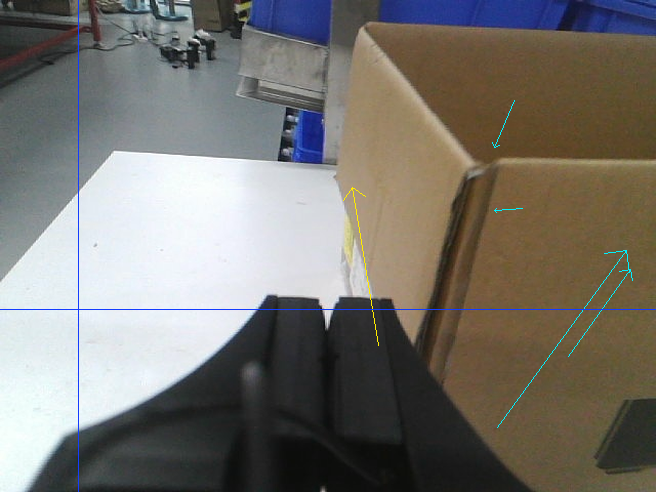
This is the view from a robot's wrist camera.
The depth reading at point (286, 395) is 3.1in.
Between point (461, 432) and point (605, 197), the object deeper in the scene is point (605, 197).
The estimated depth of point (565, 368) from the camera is 9.7in.
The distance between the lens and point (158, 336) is 18.1in.
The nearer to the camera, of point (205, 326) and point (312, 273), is point (205, 326).
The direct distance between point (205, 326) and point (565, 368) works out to 12.7in.
